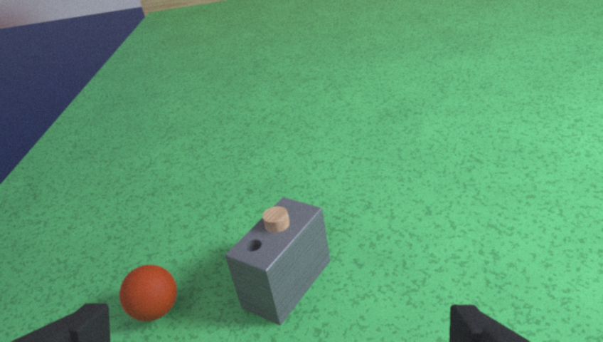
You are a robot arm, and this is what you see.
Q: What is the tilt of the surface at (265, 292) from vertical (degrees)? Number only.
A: 0
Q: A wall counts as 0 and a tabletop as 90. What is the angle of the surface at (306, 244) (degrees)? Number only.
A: 0
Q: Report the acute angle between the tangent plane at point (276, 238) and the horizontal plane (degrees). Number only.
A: 0
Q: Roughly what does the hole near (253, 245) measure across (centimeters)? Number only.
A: 1.1
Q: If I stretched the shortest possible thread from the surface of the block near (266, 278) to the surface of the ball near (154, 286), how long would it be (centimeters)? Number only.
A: 4.2
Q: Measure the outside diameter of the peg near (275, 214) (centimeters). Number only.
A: 1.6
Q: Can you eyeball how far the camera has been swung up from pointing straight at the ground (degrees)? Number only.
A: 57
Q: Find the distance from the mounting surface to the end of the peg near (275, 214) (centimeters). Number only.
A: 0.8
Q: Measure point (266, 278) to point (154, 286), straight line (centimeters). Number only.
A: 7.8
